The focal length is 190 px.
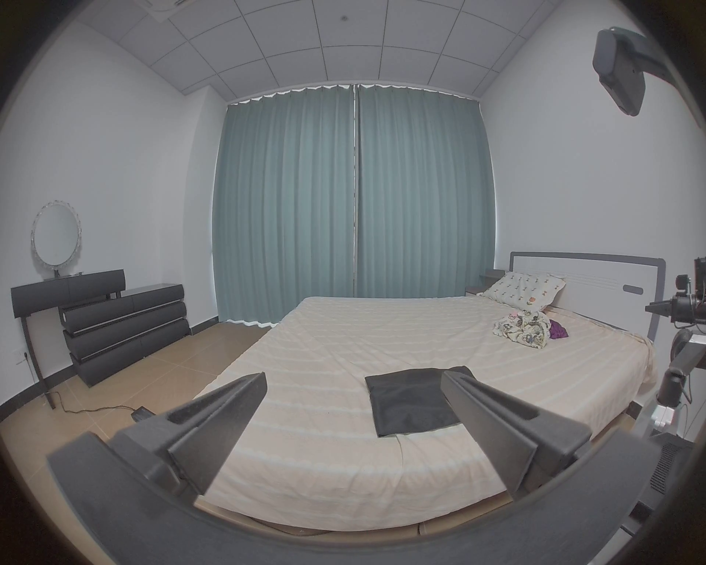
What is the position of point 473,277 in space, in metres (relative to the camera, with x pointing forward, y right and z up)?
(1.980, 1.389, 0.061)

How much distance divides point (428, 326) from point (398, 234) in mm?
1213

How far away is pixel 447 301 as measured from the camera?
1.532 meters

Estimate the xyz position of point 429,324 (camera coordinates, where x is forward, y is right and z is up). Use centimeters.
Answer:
(99.2, 42.3, -22.7)

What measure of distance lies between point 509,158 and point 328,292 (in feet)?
8.036

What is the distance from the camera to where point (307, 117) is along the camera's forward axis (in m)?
1.729

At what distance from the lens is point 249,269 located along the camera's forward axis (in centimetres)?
199.2

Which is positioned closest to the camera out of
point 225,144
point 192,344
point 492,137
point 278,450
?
point 278,450

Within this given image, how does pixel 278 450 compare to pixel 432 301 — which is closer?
pixel 278 450

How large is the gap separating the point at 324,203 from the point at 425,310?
1427 millimetres

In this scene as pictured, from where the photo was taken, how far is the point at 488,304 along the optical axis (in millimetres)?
1313

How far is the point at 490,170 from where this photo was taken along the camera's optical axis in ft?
5.737

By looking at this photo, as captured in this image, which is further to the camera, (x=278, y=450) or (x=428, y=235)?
(x=428, y=235)

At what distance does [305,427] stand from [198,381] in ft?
3.686

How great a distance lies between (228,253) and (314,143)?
1566 mm

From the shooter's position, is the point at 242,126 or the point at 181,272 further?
the point at 242,126

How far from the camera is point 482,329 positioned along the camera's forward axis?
0.857m

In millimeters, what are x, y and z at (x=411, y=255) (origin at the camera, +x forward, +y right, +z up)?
(1939, 618, 291)

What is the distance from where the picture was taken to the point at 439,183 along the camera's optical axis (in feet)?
5.965

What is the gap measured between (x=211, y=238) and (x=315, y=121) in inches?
71.14

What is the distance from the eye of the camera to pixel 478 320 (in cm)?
100.2

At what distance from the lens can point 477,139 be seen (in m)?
1.698

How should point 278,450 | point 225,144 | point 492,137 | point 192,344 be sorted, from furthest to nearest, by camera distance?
point 225,144, point 492,137, point 192,344, point 278,450
